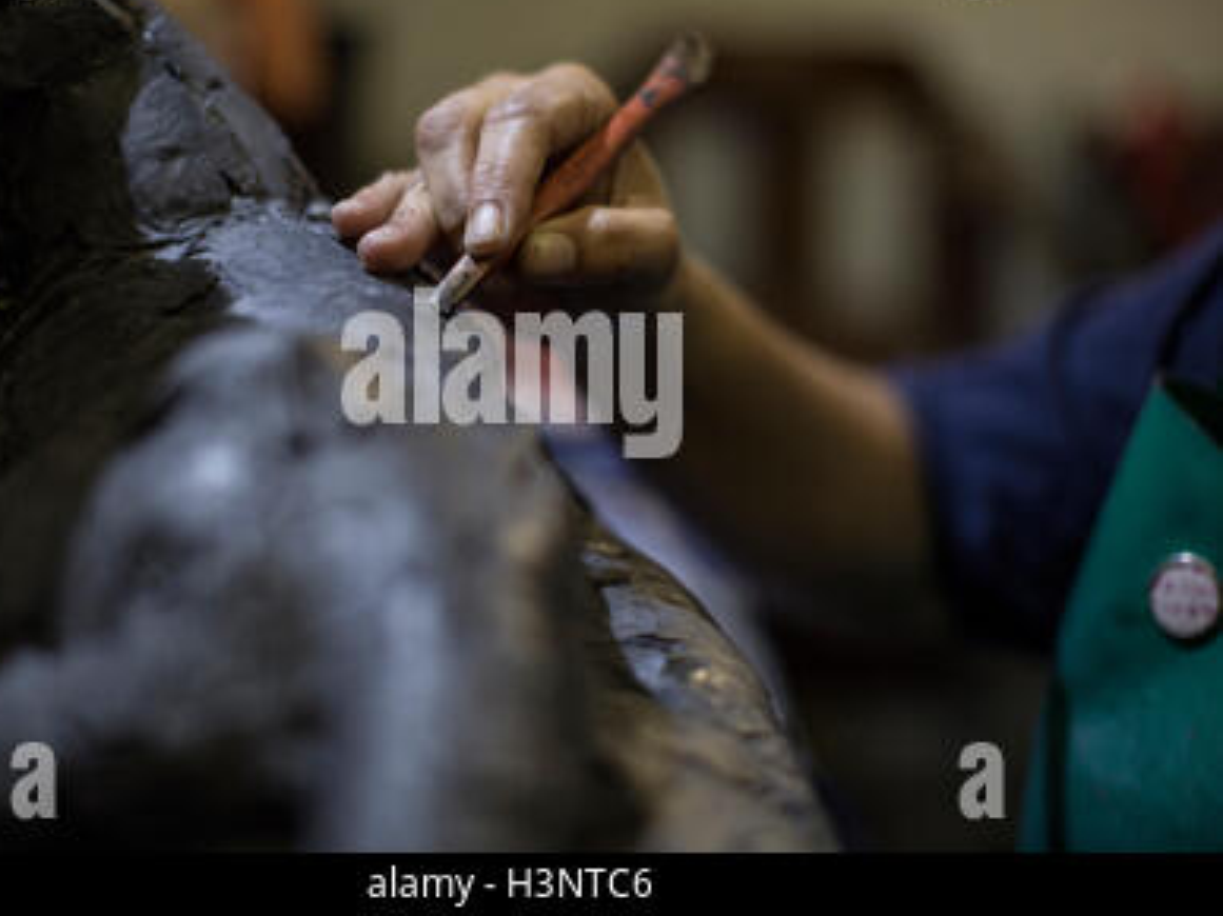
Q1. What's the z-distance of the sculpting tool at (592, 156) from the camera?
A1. around 71.5 cm

